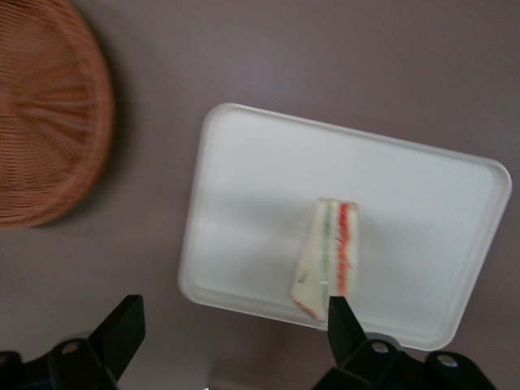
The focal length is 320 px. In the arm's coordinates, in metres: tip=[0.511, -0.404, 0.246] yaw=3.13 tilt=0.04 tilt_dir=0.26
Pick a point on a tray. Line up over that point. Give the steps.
Tray: at (244, 204)
Spot straight below the gripper: (259, 206)
Error right in the image ≈ -0.019 m
Error up in the image ≈ 0.003 m
Image right, in the arm's axes = (cos(yaw), sin(yaw)) = (cos(3.13), sin(3.13)) = (-1.000, 0.012)
Image up, in the arm's axes = (-sin(yaw), cos(yaw)) = (-0.012, -1.000)
Move = error right × image right + error up × image up = -0.019 × (-1.000, 0.012) + 0.003 × (-0.012, -1.000) = (0.019, -0.003) m
Target = tip + move = (0.511, -0.404) + (0.019, -0.003) = (0.530, -0.407) m
Distance to move = √(0.019² + (-0.003)²) = 0.019 m
Already lined up (within 0.02 m)? 0.019 < 0.02, so yes
